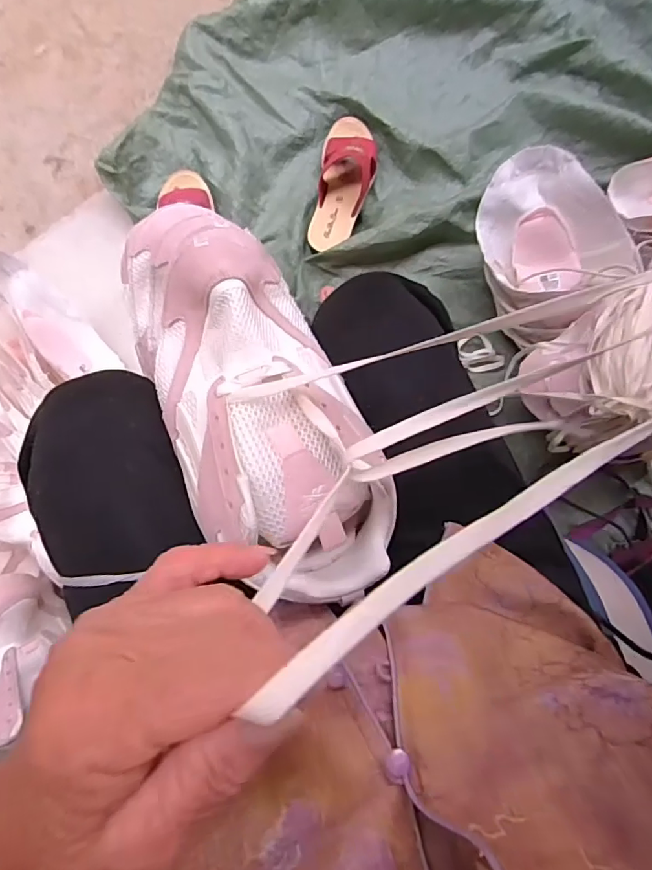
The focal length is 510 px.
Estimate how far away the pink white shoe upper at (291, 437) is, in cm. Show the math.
Edges: (168, 206), (339, 604)
Real size parallel to the image plane ≈ 28.6 cm
Size in pixels = sqrt((339 - 168)^2 + (604 - 206)^2) = 433 px
Distance = focal length * real size / size in pixels = 510 * 28.6 / 433 = 33.7 cm
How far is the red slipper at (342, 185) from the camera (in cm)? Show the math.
Edges: (354, 117), (329, 249)
Real size parallel to the image plane ≈ 21.3 cm
Size in pixels = sqrt((354 - 329)^2 + (249 - 117)^2) = 134 px
Distance = focal length * real size / size in pixels = 510 * 21.3 / 134 = 81.1 cm
